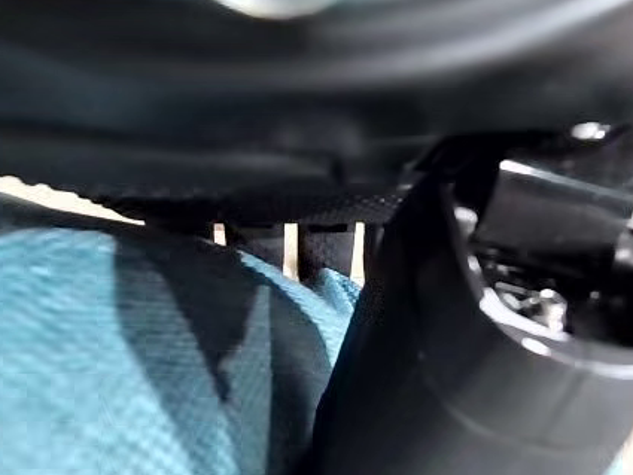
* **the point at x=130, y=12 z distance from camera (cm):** 5
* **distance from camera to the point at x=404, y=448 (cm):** 6
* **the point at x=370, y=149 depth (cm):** 6
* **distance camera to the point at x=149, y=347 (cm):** 7
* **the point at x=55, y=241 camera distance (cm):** 7
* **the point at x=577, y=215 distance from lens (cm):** 6
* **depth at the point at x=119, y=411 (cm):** 6
